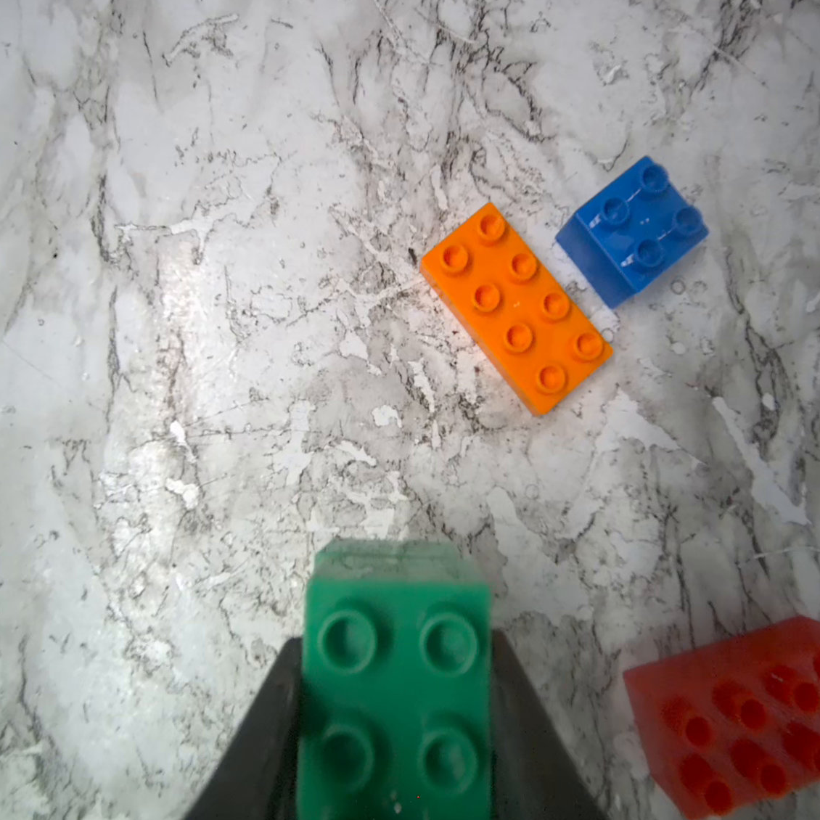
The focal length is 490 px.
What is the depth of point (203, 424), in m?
0.167
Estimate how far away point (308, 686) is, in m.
0.079
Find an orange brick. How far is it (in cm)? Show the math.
Pixel: (498, 288)
Opposite edges: (451, 234), (576, 386)
Size in the image = √((576 - 451)² + (386 - 234)²) = 197 px
True size ≈ 6.3 cm
Distance = focal length × true size / size in the image = 490 × 6.3 / 197 = 15.7 cm
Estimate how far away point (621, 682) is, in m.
0.159
